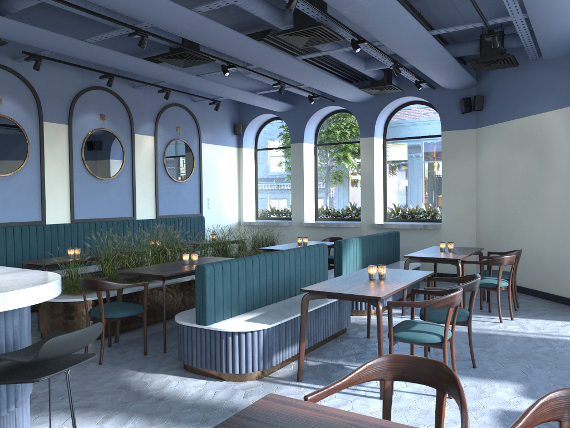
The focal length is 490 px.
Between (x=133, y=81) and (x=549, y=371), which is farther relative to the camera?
(x=133, y=81)

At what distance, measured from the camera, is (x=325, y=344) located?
16.6ft

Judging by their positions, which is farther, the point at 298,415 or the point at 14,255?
the point at 14,255

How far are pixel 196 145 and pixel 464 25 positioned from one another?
5961 millimetres

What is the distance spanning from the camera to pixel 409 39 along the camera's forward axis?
5943 mm

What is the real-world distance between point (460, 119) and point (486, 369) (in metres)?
5.62

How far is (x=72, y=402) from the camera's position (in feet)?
6.89

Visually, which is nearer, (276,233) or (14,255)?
(14,255)

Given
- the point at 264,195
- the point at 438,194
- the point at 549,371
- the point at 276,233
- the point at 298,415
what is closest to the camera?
the point at 298,415

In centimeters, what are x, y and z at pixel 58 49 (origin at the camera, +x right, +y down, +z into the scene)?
(-283, -205, 616)

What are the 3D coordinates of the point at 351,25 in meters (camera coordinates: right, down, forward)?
(0.93, -2.63, 6.90)

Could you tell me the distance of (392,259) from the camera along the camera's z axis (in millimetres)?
7814

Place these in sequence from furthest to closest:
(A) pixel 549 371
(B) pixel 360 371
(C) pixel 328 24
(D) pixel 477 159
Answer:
(D) pixel 477 159 → (C) pixel 328 24 → (A) pixel 549 371 → (B) pixel 360 371

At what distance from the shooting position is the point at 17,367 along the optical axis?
2140mm

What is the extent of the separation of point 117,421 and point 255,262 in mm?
1816

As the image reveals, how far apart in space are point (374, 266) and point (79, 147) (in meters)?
5.54

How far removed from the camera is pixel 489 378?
159 inches

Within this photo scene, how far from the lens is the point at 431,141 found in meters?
9.57

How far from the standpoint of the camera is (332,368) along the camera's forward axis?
433 cm

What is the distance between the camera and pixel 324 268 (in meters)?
5.83

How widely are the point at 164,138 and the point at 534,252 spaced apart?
21.9 feet

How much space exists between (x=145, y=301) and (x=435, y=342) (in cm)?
268

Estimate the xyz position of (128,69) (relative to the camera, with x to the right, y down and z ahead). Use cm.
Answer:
(-227, -208, 714)
